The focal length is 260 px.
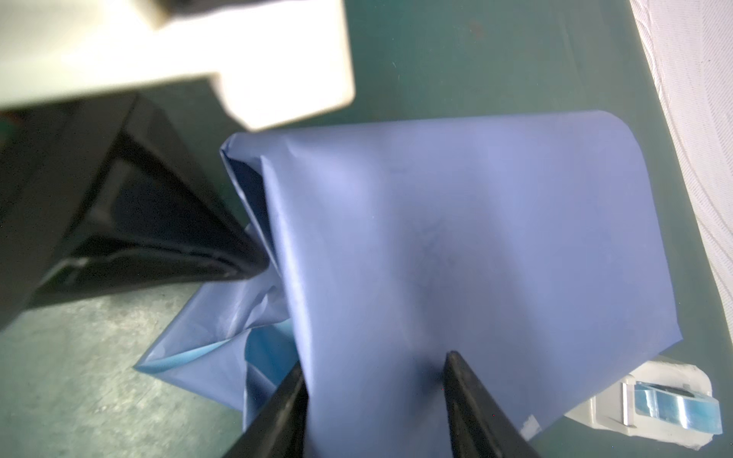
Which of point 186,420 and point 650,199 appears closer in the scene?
point 186,420

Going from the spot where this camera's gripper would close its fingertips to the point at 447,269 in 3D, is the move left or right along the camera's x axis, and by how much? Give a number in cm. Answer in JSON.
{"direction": "right", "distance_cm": 3.0}

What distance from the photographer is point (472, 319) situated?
104mm

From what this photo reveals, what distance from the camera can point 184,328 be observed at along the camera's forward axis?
0.129m

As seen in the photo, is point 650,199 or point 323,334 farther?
point 650,199

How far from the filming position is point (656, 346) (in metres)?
0.153

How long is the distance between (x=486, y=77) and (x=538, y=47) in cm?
8.9

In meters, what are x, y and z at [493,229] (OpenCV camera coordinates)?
(0.054, 0.004, 0.117)

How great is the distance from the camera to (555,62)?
270mm

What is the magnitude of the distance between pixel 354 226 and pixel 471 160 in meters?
0.066

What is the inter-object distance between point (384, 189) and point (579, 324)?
0.399 ft

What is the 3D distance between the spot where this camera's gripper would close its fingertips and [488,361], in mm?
47

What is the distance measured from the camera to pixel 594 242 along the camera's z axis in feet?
0.479

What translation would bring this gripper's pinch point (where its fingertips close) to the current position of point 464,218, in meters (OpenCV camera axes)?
(0.040, -0.051, 0.017)

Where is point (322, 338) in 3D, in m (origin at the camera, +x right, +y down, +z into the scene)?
(-0.016, 0.035, 0.080)

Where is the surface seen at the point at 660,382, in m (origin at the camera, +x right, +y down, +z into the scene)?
(0.221, 0.118, 0.197)

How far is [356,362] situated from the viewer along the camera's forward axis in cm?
8.2

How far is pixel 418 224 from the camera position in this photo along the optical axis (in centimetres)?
10.1

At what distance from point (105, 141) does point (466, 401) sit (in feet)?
0.362

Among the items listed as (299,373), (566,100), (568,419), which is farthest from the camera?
(566,100)

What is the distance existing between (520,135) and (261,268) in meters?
0.150

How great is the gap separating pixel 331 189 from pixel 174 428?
138 mm

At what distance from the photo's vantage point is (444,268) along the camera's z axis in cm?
10.2

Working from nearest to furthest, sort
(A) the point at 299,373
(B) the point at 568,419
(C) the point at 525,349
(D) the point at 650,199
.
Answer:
(A) the point at 299,373 < (C) the point at 525,349 < (D) the point at 650,199 < (B) the point at 568,419

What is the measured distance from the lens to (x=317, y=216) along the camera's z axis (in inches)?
3.36

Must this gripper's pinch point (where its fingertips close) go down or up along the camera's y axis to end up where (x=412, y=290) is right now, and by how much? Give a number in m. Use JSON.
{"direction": "up", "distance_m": 0.026}
